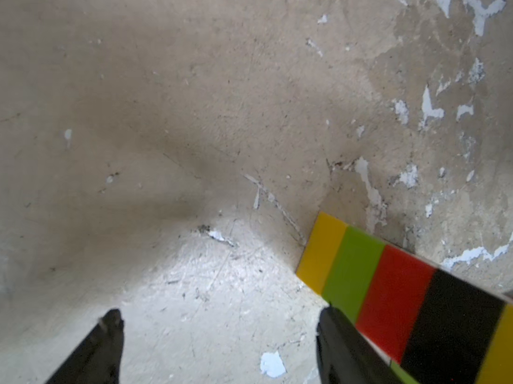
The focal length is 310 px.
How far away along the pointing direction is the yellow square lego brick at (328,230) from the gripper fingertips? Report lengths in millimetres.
Still 49 millimetres.
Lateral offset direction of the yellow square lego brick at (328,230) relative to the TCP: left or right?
The answer is right.
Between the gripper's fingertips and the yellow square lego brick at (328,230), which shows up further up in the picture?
In the picture, the yellow square lego brick at (328,230) appears further up.
